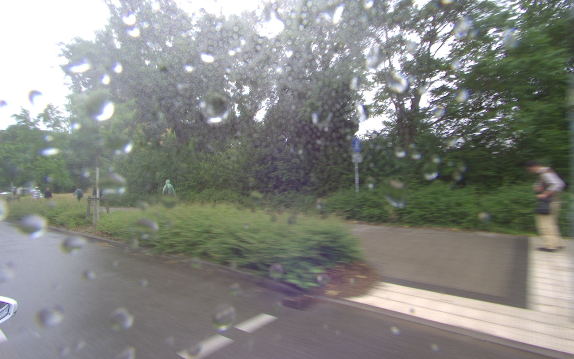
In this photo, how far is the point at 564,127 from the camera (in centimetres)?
904

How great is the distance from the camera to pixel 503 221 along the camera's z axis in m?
8.31

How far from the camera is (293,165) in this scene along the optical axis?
47.6ft

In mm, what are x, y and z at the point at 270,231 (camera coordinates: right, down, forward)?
(-305, 903, 5457)

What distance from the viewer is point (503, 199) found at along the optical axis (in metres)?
8.33

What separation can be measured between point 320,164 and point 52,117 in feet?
186

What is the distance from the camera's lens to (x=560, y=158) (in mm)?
8717

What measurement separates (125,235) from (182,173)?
1144 cm

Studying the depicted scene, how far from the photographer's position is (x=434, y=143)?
11.0 meters

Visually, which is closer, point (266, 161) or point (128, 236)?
point (128, 236)

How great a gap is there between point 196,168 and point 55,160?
1500 inches

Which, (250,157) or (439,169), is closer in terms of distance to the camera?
(439,169)

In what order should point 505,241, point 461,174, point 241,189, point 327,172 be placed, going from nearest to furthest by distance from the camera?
point 505,241 → point 461,174 → point 327,172 → point 241,189

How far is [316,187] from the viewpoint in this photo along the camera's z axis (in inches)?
535

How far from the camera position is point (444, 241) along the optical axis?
7502 mm

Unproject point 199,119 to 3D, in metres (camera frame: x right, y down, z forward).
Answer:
(-7.52, -4.93, 26.10)

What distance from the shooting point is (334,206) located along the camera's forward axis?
11.4m

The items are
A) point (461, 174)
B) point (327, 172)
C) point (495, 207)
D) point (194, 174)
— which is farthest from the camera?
point (194, 174)

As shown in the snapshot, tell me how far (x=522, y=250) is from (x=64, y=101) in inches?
539

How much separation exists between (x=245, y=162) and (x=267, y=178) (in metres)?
1.38

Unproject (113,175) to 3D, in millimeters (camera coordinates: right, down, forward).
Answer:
(-17466, -425, 30481)

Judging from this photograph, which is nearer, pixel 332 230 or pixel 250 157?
pixel 332 230

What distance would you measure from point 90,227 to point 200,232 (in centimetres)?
697
